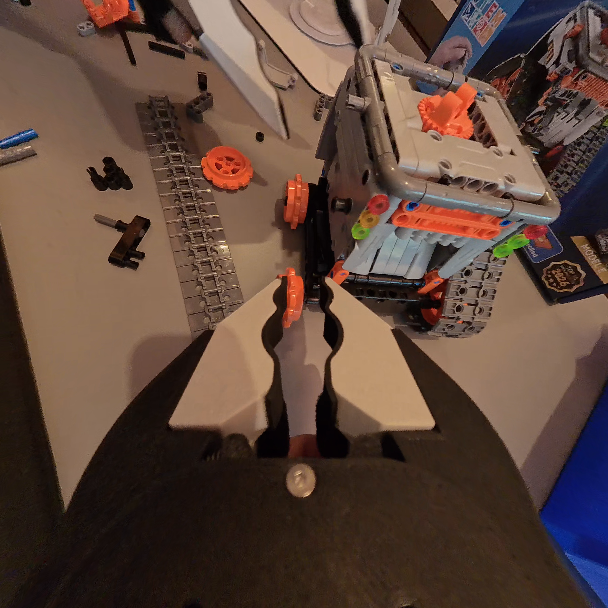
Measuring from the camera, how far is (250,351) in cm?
8.4

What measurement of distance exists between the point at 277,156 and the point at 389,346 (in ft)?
0.724

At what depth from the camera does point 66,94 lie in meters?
0.203

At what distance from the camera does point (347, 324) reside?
0.097 metres

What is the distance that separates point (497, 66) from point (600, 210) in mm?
170

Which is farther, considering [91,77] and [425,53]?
[425,53]

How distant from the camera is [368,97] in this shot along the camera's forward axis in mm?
111

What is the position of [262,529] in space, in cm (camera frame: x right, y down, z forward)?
(-0.7, 3.8, 4.3)

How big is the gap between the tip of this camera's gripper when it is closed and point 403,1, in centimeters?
55.6

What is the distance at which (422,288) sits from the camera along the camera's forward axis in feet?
0.572

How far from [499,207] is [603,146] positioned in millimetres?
206

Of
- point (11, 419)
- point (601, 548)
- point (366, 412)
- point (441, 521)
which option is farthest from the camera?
point (601, 548)

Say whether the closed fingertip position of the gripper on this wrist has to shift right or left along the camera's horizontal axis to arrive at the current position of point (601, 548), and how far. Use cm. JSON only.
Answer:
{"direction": "right", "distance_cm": 16.8}

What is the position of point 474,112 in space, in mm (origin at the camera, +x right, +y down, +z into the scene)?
(87, -97, 130)

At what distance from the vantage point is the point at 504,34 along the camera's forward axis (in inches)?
9.46

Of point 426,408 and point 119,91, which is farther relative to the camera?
point 119,91

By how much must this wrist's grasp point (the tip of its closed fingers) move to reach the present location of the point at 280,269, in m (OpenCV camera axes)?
(-0.019, -0.012, 0.048)

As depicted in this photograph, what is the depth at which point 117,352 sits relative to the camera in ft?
0.507

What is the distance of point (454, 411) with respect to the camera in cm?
6.6

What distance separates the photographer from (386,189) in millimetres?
98

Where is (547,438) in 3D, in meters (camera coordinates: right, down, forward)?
(0.200, 0.110, 0.209)

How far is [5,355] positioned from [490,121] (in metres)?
0.270

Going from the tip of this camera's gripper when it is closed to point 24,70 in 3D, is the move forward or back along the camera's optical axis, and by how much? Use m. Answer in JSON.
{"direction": "forward", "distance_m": 0.048}

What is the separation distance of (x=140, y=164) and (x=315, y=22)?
0.289 m

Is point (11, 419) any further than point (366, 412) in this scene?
Yes

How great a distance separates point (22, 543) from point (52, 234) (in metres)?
0.165

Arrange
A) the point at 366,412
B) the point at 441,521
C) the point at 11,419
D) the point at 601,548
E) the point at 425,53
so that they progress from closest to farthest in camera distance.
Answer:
the point at 441,521 < the point at 366,412 < the point at 11,419 < the point at 601,548 < the point at 425,53
